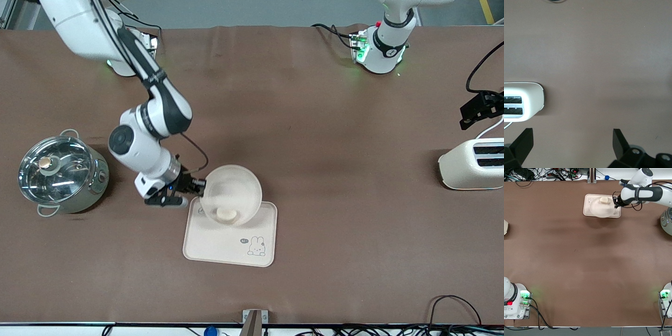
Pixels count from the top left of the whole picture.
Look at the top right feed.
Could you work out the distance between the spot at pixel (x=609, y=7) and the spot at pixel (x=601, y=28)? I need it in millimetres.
91
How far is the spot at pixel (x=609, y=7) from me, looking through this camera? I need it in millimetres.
584
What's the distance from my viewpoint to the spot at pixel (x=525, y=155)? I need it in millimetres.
128
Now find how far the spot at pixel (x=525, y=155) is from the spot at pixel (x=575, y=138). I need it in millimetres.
559
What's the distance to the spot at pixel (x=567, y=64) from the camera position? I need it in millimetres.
611
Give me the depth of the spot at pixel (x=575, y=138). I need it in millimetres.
652
